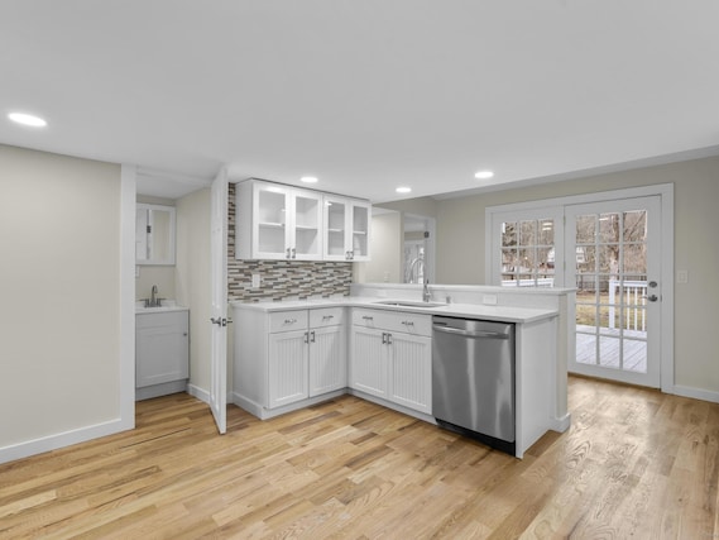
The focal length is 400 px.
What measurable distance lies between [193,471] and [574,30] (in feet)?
9.60

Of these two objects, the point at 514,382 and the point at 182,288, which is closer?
the point at 514,382

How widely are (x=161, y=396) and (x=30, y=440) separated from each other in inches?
50.3

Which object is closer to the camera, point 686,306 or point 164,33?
point 164,33

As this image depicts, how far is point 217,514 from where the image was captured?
2.03m

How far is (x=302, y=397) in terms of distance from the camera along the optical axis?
3.48m

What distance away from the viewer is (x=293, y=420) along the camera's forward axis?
10.7ft

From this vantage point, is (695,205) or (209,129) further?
(695,205)

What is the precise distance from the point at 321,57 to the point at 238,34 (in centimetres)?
31

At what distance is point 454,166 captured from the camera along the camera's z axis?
124 inches

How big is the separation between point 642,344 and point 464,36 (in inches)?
160

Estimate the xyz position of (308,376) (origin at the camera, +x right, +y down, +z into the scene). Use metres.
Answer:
(-0.45, 0.94, 3.52)

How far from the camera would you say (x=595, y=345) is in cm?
441

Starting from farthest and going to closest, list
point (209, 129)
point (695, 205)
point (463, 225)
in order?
1. point (463, 225)
2. point (695, 205)
3. point (209, 129)

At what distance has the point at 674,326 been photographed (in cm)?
389

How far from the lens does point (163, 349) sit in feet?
12.9

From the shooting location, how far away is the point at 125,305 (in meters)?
3.03

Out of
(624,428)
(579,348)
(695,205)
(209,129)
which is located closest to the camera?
(209,129)

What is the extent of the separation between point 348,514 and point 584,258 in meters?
3.89

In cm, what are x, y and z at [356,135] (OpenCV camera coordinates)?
(-1, -83, 245)

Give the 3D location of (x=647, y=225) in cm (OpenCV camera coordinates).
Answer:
(299, -46, 407)

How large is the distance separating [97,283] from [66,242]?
353 mm

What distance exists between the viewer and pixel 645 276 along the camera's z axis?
13.4 ft
